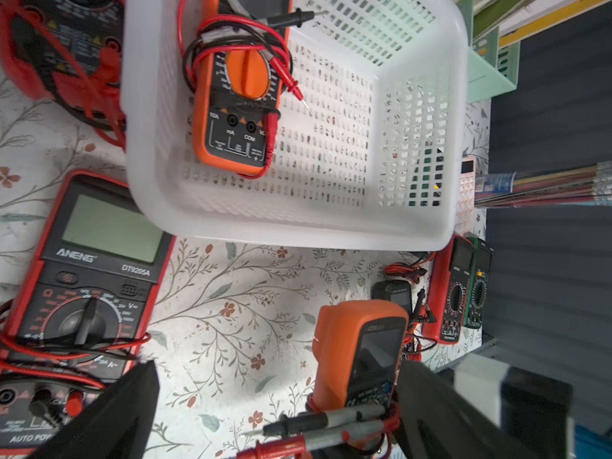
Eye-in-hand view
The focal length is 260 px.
Suppose the robot picks up the red-booted black ANENG multimeter at (102, 252), then the orange multimeter at (360, 329). Which way does its hand move between the picks, right or left?
a. right
b. left
a. right
After a 90-degree counterclockwise rotation of the image, is the orange multimeter at (360, 329) positioned above or below the red-booted black ANENG multimeter at (102, 252)?
a. below
b. above
b. above
Trimming the image from the top edge downward, which of the orange multimeter at (360, 329) or the red-booted black ANENG multimeter at (102, 252) stays visible longer?
a. the orange multimeter
b. the red-booted black ANENG multimeter
a. the orange multimeter
